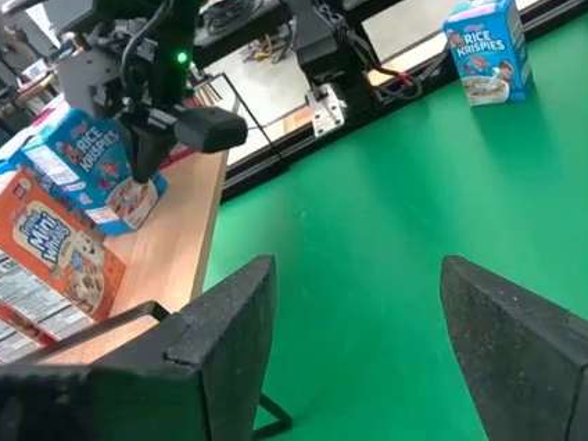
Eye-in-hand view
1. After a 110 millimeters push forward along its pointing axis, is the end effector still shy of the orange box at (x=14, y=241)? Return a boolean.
true
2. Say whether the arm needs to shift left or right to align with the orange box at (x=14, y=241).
left
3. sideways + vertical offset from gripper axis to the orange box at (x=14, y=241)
left by 224 millimeters; down by 81 millimeters
